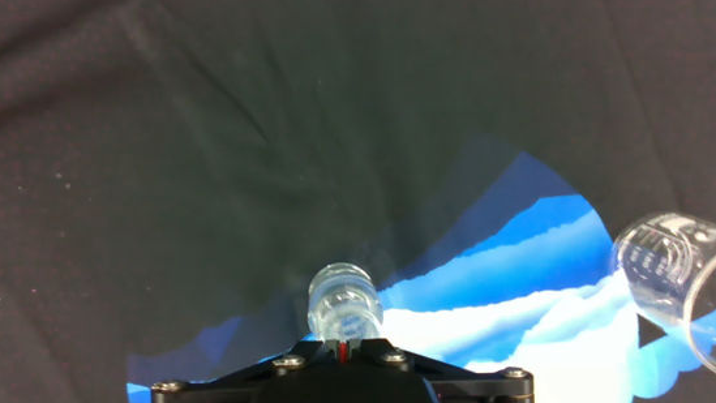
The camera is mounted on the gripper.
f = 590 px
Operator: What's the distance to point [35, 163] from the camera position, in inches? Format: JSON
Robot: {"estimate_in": 14.9}
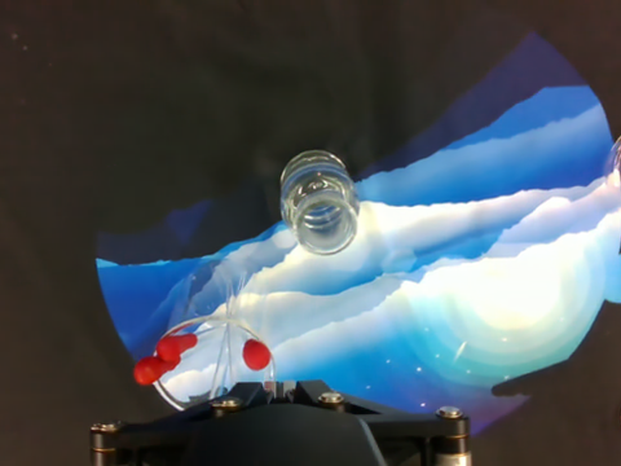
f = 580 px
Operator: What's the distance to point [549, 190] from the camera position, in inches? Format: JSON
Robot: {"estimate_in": 15.7}
